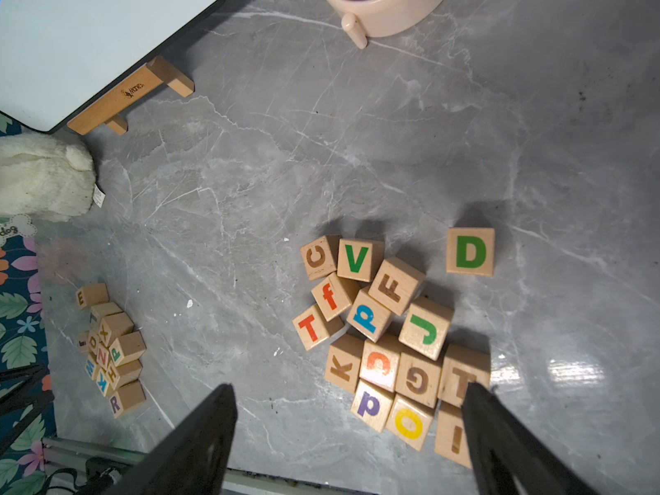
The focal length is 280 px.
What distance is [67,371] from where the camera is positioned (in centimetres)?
56.6

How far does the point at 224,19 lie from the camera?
328mm

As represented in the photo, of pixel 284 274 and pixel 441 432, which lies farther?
pixel 284 274

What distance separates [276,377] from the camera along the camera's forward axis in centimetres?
31.0

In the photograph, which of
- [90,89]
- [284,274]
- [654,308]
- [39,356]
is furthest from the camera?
[39,356]

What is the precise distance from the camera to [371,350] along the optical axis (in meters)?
0.222

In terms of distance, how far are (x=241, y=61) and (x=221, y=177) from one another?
0.409 feet

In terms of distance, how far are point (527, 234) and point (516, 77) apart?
0.347 ft

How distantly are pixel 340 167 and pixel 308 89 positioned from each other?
8.4cm

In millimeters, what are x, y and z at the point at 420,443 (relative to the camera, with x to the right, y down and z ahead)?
(67, 135, 205)

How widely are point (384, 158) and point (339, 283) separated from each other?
10.9 cm

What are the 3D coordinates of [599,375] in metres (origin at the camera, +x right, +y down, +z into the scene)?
(0.177, 0.079, 0.176)

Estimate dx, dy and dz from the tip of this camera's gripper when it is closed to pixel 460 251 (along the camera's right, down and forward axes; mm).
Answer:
(86, -46, 92)

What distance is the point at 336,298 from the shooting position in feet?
0.772

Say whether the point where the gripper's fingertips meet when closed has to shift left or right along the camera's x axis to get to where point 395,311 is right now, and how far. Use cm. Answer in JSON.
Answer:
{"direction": "right", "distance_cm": 4.6}

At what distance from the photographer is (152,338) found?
42.4 centimetres

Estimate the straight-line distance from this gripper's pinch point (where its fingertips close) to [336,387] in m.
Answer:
0.194

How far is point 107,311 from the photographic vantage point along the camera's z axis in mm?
447

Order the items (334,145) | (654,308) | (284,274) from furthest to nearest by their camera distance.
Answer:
(284,274) → (334,145) → (654,308)

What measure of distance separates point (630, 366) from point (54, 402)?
894 millimetres

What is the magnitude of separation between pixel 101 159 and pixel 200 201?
25.8 cm

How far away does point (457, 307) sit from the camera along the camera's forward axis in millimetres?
217

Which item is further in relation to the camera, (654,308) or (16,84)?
(16,84)

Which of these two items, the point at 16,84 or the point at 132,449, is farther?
the point at 132,449

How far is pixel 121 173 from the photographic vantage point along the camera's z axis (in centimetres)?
44.5

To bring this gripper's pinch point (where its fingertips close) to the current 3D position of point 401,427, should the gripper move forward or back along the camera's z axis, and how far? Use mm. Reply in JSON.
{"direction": "forward", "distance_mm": 116}

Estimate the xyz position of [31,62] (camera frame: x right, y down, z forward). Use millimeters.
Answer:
(-337, -196, 323)
